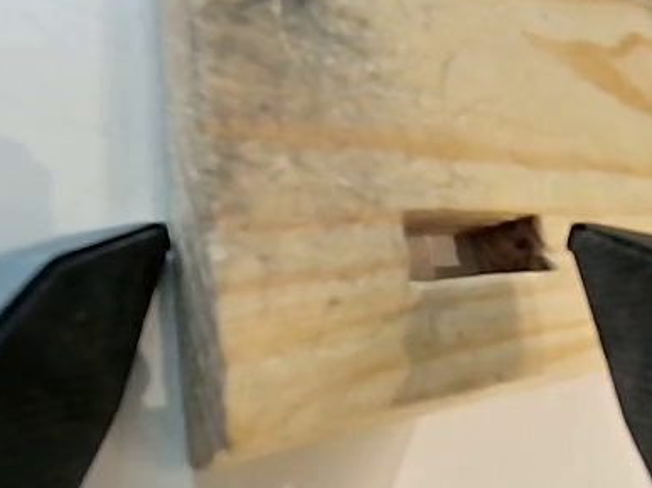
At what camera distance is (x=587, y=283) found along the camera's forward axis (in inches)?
3.60

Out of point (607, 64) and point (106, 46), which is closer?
point (106, 46)

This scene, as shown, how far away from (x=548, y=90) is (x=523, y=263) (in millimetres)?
48

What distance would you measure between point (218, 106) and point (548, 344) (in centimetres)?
7.5

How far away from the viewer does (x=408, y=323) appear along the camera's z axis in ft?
0.278

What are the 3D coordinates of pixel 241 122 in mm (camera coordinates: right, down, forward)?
(-14, -20, 83)

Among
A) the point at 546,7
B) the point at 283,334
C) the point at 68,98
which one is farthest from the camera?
the point at 546,7

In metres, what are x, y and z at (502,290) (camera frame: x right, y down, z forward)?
(0.034, 0.009, 0.097)

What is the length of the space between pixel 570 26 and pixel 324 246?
11.0 cm

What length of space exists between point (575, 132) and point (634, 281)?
0.060 metres

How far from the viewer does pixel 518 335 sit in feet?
0.312

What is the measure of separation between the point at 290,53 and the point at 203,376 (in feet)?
0.189

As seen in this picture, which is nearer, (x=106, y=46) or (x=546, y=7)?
(x=106, y=46)

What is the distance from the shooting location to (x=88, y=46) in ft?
0.345

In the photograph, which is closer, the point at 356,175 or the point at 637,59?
the point at 356,175

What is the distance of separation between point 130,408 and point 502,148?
0.289 feet

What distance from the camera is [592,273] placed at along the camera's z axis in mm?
90

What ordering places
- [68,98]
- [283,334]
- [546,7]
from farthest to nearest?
[546,7], [68,98], [283,334]

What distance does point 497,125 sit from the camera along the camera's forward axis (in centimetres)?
11.1

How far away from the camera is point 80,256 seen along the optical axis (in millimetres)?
72

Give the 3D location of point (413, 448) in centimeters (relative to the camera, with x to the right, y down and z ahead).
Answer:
(1.9, 4.3, 10.9)

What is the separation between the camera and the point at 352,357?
0.265ft

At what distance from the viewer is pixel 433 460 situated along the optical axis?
4.35 inches
